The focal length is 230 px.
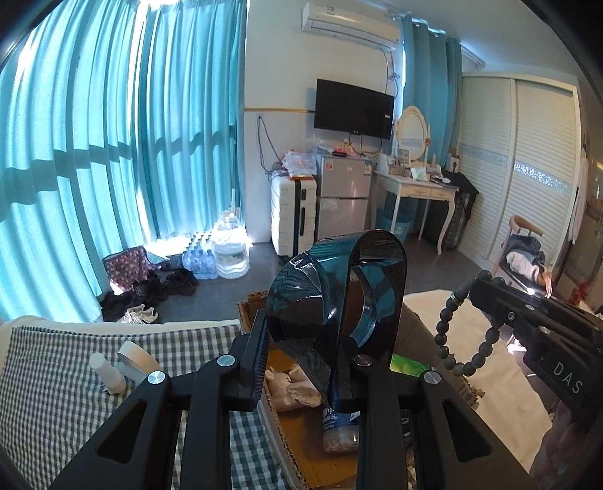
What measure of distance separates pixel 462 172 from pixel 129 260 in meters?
3.19

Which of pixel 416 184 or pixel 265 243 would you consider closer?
pixel 416 184

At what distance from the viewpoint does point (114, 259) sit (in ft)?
4.13

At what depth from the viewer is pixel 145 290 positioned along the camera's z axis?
1.23 m

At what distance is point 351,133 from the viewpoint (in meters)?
1.66

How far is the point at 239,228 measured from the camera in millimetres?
1508

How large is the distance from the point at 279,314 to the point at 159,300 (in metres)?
1.46

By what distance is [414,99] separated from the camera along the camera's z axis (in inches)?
60.95

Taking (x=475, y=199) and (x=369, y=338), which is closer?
(x=369, y=338)

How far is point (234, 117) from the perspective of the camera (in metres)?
1.55

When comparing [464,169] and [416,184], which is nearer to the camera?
[416,184]

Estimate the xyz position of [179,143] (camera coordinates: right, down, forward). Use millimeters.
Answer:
(-912, -937, 1565)

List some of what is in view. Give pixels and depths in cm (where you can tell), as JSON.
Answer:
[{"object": "tape roll", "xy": [133, 357], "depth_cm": 28.2}, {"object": "checked cloth", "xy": [56, 377]}, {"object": "bracelet", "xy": [452, 339]}]

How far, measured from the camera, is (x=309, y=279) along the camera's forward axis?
4.11 inches

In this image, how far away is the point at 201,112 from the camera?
1478mm

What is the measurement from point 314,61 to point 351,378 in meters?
2.06

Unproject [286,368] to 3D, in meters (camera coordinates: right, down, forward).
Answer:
(-0.009, 0.186, 0.366)

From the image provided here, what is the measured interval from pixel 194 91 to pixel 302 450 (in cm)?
211.4
